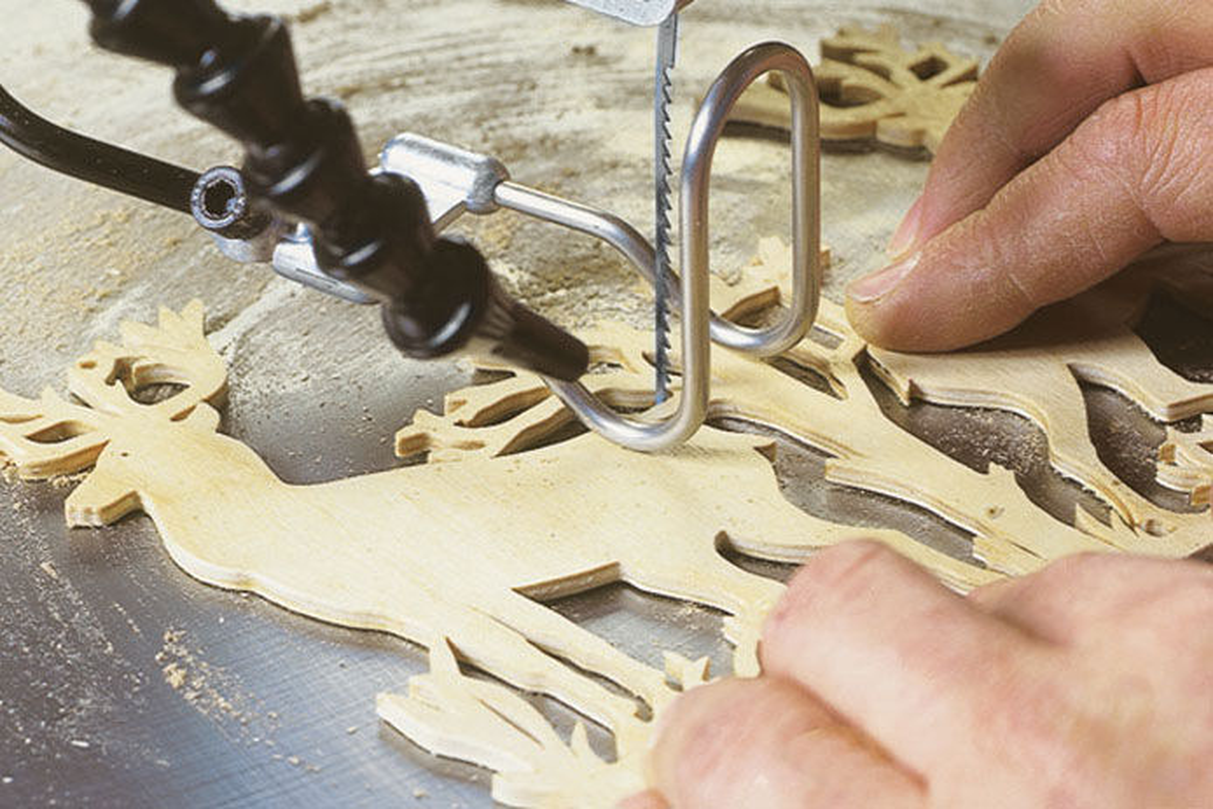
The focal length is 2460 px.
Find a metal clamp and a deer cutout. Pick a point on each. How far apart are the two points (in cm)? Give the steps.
Metal clamp: at (700, 322), depth ≈ 32.7 cm
Deer cutout: at (796, 418), depth ≈ 35.0 cm
Gap across the image ≈ 1.9 cm
Depth gap = 35.0 − 32.7 = 2.3 cm
Distance = √(gap across the image² + depth gap²) = √(1.9² + 2.3²) = 3.0 cm
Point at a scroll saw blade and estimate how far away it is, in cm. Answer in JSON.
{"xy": [661, 200], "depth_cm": 34.1}
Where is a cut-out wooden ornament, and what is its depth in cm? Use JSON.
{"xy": [874, 91], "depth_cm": 44.4}
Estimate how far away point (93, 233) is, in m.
0.408
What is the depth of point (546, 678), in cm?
30.5
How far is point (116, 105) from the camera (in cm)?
45.1
